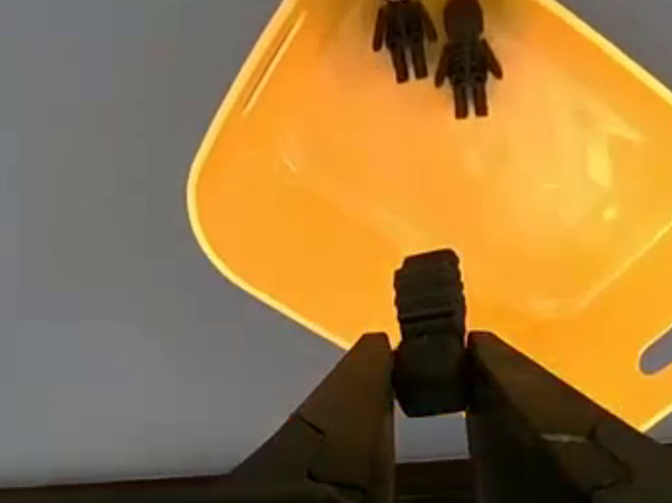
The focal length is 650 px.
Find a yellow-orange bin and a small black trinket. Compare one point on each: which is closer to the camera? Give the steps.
Yellow-orange bin: pixel (527, 169), depth ~ 21.5 cm
Small black trinket: pixel (428, 315), depth ~ 10.9 cm
Compare the depths: 10.9 < 21.5
Closer to the camera: small black trinket
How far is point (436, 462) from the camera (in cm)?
29.3
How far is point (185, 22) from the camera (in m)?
0.203
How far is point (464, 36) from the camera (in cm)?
18.3
